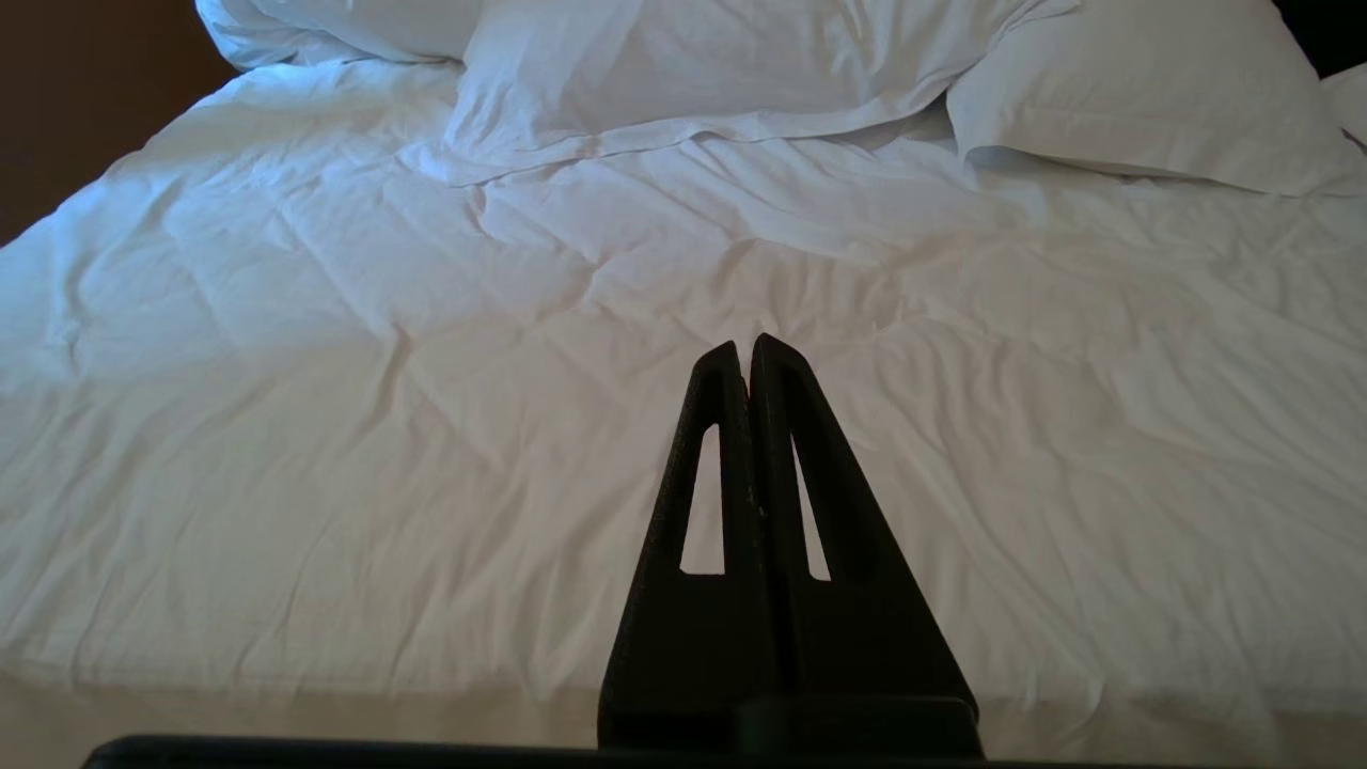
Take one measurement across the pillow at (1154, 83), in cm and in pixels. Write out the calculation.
True size ~ 38.3 cm
Edges: (979, 63), (1326, 103)
Apparent size = sqrt((1326 - 979)**2 + (103 - 63)**2) = 349 px
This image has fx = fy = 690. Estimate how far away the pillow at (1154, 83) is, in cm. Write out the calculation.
Distance = focal length * true size / apparent size = 690 * 38.3 / 349 = 75.7 cm
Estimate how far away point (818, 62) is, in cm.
83.9
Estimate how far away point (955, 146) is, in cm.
84.3
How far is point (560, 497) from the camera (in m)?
0.478
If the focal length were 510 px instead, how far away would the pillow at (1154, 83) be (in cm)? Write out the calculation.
Distance = focal length * true size / apparent size = 510 * 38.3 / 349 = 56.0 cm
